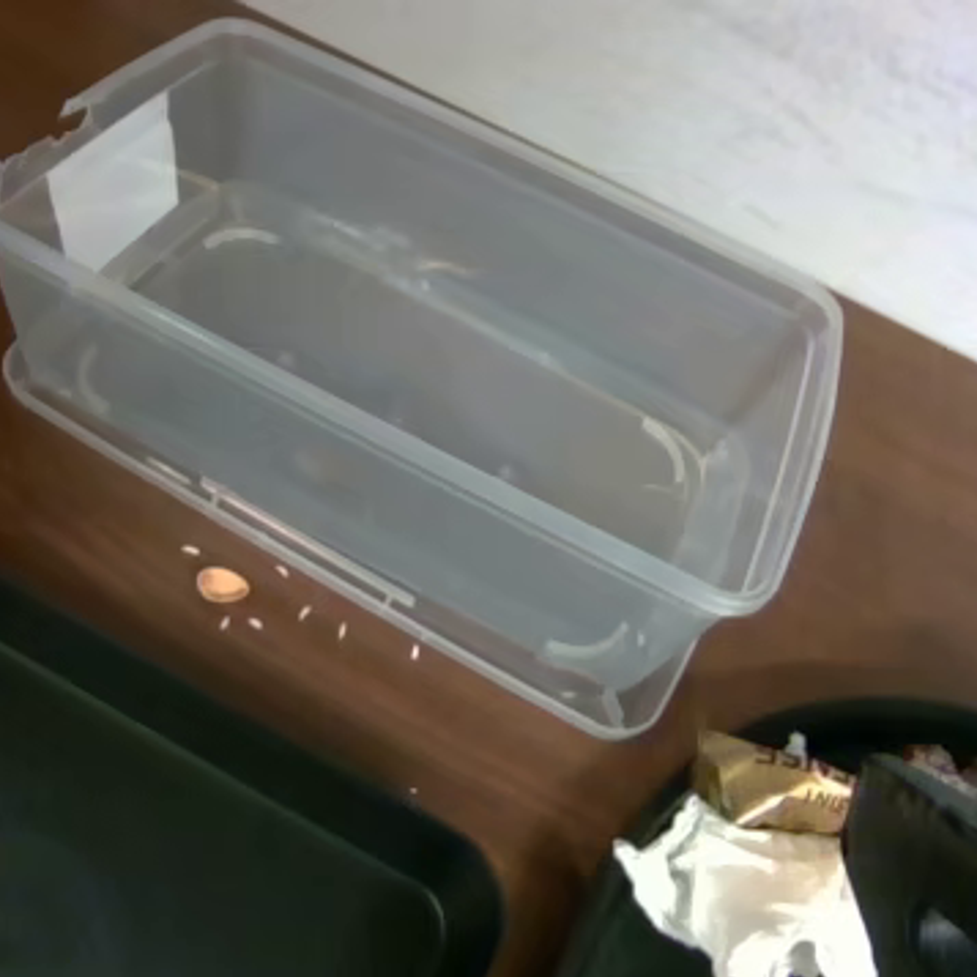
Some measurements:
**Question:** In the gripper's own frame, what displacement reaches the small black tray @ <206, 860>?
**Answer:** Left by 7.3 cm, down by 17.0 cm, forward by 14.3 cm.

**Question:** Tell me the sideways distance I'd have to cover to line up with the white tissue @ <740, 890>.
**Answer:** Right by 11.0 cm.

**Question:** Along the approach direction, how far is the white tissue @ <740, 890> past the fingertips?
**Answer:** Roughly 14.5 cm.

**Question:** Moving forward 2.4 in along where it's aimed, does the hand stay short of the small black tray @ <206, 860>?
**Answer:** Yes.

